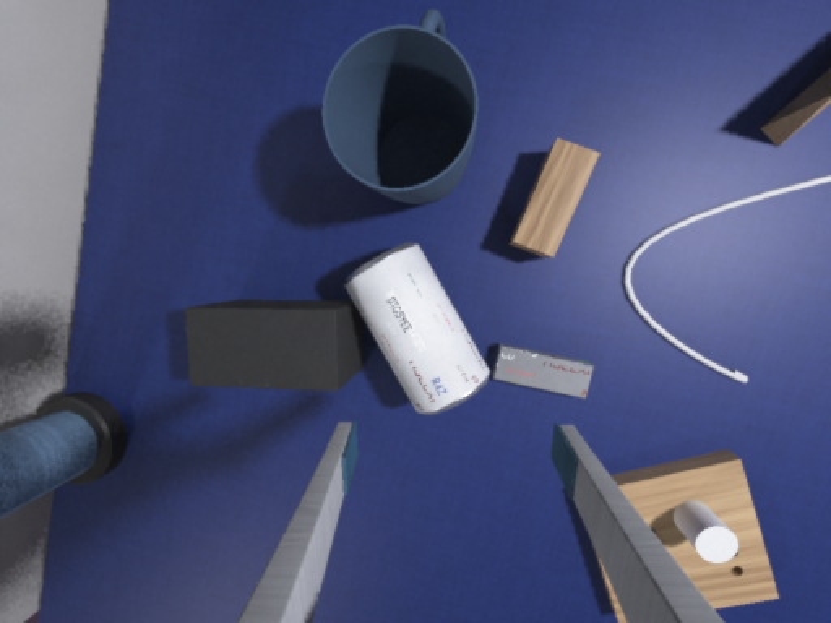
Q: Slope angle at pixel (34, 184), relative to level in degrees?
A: Approximately 90 degrees
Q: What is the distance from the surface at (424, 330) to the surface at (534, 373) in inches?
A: Approximately 4.2 inches
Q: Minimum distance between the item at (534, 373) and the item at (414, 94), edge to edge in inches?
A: Approximately 5.0 inches
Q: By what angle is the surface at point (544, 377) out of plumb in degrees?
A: Approximately 90 degrees
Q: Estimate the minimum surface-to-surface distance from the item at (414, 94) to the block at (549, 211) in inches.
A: Approximately 2.1 inches
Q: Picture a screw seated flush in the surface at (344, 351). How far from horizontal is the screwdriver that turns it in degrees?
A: Approximately 0 degrees
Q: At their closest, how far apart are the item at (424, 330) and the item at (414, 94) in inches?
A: Approximately 1.1 inches
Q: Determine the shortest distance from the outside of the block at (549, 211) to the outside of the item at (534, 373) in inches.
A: Approximately 3.0 inches
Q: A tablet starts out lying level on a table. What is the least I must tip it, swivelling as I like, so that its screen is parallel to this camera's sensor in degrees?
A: Approximately 10 degrees
